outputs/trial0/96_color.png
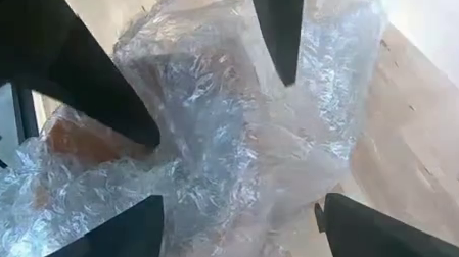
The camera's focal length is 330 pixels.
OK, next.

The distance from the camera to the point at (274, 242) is 0.185m.
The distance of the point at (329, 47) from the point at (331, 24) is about 0.019m.
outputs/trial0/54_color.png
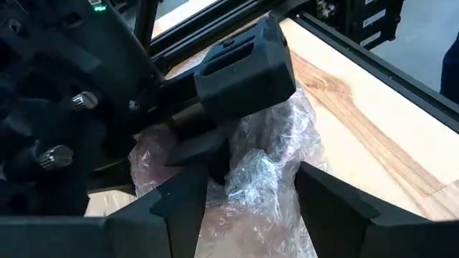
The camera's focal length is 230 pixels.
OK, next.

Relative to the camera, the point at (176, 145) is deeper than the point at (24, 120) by 0.049m.
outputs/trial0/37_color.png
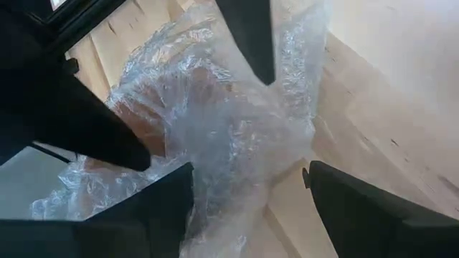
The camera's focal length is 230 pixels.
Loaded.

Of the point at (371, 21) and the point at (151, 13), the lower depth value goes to the point at (371, 21).
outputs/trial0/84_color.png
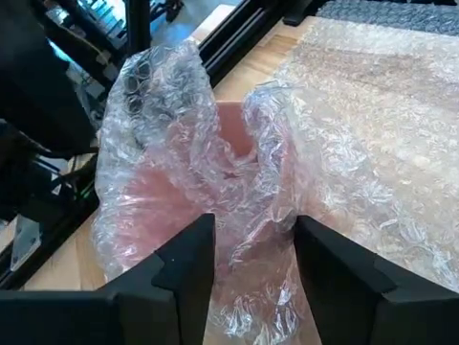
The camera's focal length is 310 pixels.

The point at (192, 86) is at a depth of 0.131m.
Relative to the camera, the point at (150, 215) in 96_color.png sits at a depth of 0.087m.
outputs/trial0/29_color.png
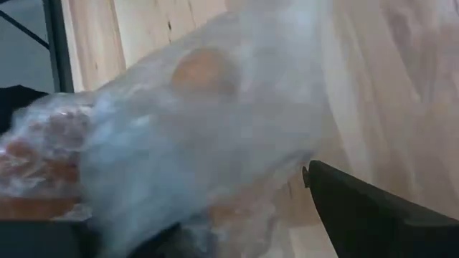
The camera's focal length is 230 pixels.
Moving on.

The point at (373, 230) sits 0.065m from the camera.
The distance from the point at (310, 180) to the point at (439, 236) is 0.057m.
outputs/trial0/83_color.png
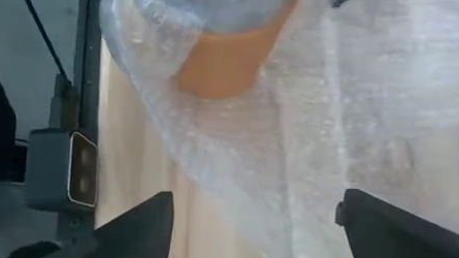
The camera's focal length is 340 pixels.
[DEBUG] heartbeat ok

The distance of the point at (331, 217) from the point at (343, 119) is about 0.080m.
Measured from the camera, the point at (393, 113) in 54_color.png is 0.201m away.
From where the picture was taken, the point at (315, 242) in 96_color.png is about 0.180m away.
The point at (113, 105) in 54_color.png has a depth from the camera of 0.111m.
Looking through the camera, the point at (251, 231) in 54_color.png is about 0.103m away.
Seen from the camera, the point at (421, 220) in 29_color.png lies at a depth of 0.055m.
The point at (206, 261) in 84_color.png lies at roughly 0.084m from the camera.
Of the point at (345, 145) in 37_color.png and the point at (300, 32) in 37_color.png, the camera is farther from the point at (300, 32) in 37_color.png.
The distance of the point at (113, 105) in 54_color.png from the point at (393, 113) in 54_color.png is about 0.218m.
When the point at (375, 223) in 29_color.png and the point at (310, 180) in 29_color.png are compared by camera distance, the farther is the point at (310, 180) in 29_color.png.
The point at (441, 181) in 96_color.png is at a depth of 0.179m.
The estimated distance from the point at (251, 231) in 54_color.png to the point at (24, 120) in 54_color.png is 0.097m.
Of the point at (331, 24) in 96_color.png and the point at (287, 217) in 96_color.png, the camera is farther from the point at (331, 24) in 96_color.png.
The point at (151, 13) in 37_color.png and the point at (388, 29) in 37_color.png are 0.260m apart.
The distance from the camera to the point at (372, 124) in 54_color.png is 0.202m.
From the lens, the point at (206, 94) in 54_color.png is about 0.099m away.
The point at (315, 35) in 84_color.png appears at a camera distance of 0.307m.
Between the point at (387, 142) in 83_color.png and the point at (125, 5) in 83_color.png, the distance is 0.220m.
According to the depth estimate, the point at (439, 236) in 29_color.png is 0.047m from the camera.
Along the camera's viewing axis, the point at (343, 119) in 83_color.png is 0.275m out.
